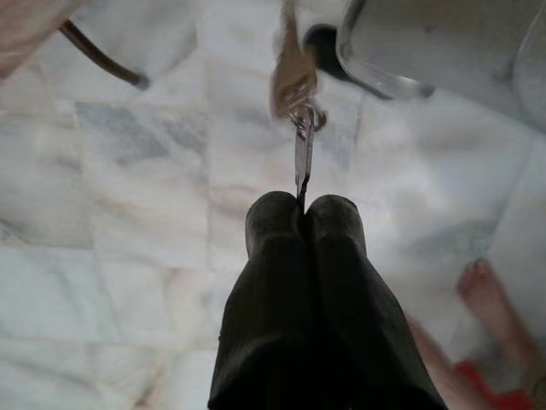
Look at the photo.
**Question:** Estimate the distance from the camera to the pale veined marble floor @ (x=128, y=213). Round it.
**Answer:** 77 centimetres

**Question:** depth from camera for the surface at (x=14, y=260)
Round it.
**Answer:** 86 centimetres

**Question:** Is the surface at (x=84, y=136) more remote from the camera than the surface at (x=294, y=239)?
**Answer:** yep

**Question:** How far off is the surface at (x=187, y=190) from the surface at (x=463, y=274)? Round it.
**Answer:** 65 centimetres

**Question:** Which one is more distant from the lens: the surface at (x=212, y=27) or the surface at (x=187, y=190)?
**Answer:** the surface at (x=187, y=190)

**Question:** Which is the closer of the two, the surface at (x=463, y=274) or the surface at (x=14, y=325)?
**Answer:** the surface at (x=463, y=274)

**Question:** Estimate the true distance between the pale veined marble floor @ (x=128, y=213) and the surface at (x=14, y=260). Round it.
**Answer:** 36 centimetres

